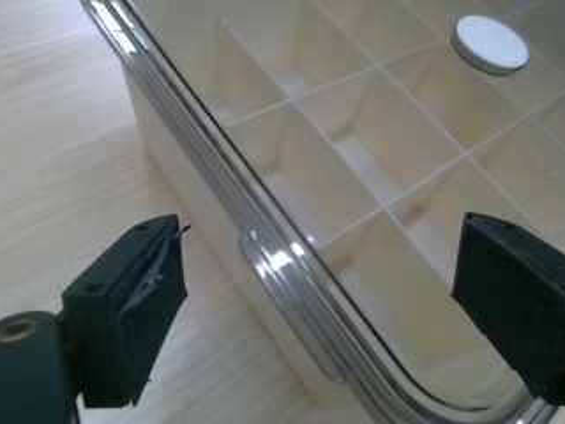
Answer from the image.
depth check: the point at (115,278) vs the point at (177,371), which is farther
The point at (177,371)
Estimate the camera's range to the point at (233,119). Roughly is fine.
215 millimetres
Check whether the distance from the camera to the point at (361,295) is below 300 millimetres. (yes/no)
Yes
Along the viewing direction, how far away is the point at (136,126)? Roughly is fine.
207 millimetres
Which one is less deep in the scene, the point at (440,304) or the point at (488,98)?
The point at (440,304)
